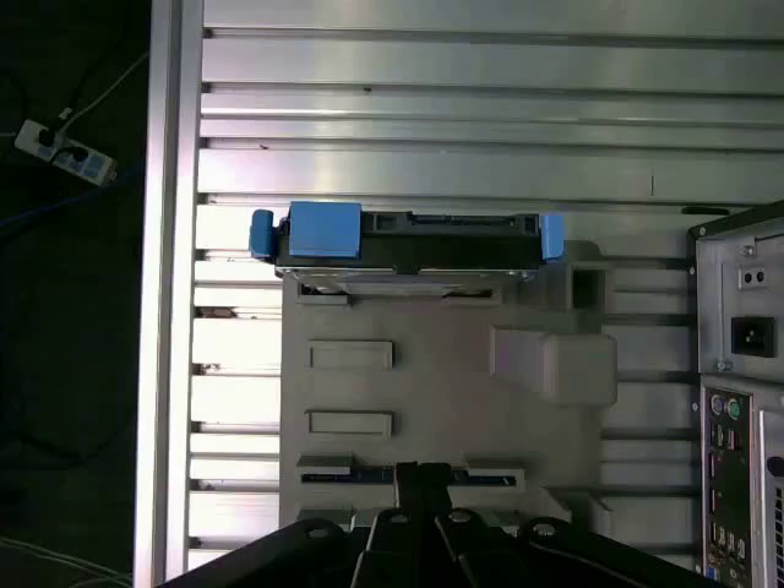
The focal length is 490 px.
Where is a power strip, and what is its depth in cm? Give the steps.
Location: (96, 170)
Opposite edges: (60, 168), (73, 141)
Apparent size = √((73 - 60)² + (168 - 141)²) = 30 px
Physical size ≈ 7.3 cm
Depth = focal length · physical size / apparent size = 490 · 7.3 / 30 = 119.2 cm
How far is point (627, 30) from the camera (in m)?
0.343
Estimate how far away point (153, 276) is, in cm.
33.6
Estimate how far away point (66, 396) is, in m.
1.144
